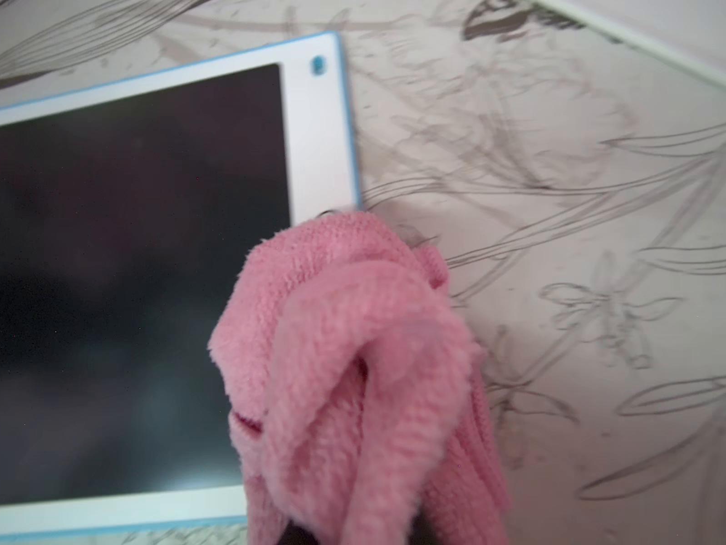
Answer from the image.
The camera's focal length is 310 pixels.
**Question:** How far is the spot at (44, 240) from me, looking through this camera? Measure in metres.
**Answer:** 0.142 m.

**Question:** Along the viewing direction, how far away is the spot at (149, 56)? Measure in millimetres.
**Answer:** 162 mm.

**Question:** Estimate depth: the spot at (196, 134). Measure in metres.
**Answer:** 0.147 m.

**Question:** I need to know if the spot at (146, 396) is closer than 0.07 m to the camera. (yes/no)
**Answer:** No.

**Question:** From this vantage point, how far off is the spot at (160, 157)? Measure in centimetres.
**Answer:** 14.6 cm.

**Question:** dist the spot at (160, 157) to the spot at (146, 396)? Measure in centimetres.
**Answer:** 10.2 cm.

